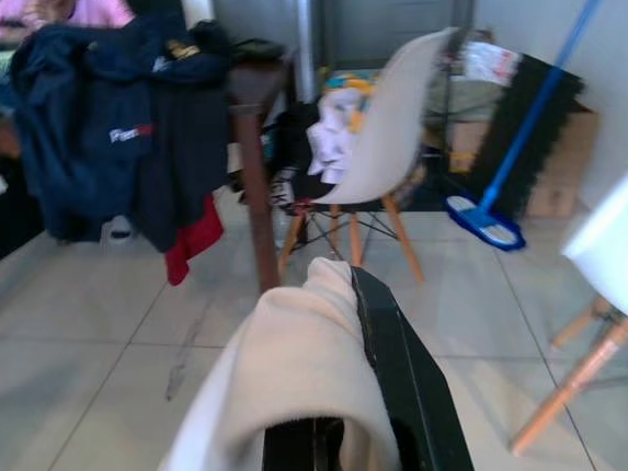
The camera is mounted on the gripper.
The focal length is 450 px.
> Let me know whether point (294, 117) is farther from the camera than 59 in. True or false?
False
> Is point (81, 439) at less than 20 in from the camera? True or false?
False
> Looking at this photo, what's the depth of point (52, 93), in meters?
0.658 m
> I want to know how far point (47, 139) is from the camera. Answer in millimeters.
664 mm
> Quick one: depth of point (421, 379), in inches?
2.9 in
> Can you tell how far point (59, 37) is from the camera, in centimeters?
69.6 cm
